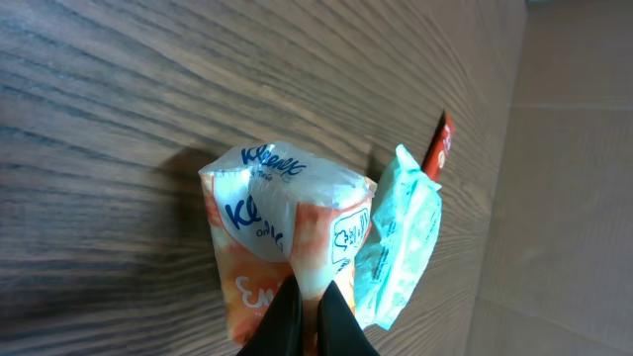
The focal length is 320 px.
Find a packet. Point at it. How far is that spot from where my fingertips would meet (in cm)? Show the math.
Where the fingertips would meet: pixel (313, 294), depth ≈ 9.5 cm
Packet: pixel (289, 201), depth ≈ 8.7 cm
Forward = object depth − fingertip depth = 8.7 − 9.5 = -0.8 cm
Right of the fingertips ≈ -0.6 cm
Down from the fingertips ≈ -2.8 cm
Distance = √(forward² + right² + down²) = √((-0.8)² + (-0.6)² + (-2.8)²) = 3.0 cm
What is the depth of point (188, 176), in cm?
11.8
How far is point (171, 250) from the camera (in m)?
0.12
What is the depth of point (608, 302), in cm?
51.2
